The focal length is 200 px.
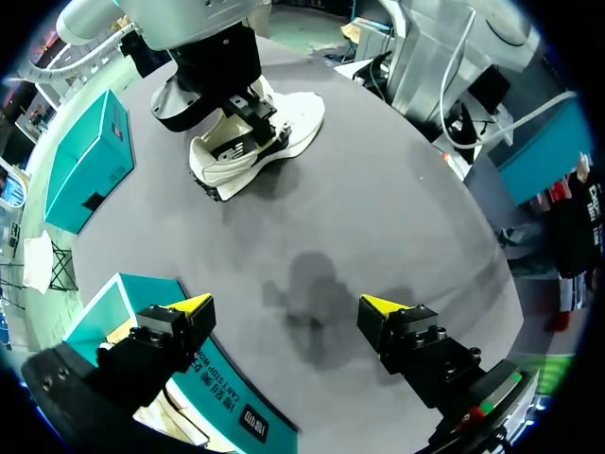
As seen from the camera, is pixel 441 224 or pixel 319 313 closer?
pixel 319 313

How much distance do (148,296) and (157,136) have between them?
41.5 centimetres

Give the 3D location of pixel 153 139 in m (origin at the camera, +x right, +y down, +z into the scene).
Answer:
(-0.372, -0.227, 0.389)

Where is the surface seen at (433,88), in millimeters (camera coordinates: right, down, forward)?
(507, -510, 471)

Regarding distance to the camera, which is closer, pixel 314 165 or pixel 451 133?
pixel 314 165

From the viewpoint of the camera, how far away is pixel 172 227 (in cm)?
32.5

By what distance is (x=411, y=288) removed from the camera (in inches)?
11.71

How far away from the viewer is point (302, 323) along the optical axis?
28.5 centimetres

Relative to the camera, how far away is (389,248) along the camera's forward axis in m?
0.318

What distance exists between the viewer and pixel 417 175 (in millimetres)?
359

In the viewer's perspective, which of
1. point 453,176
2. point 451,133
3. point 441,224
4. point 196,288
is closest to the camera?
point 196,288

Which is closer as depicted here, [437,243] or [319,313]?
[319,313]

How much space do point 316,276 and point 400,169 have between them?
273 mm

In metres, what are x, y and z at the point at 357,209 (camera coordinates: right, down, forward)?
(0.107, -0.030, 0.337)

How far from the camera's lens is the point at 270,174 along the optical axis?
0.354m

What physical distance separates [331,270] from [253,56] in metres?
0.301

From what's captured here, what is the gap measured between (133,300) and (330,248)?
0.961 ft

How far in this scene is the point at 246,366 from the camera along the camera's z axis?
26.1 cm

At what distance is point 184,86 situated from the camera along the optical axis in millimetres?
133

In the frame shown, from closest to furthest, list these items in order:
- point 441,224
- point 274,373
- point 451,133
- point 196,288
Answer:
point 274,373 → point 196,288 → point 441,224 → point 451,133

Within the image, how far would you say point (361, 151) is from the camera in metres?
0.371

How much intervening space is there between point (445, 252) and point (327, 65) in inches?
23.70

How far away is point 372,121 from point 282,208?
301mm
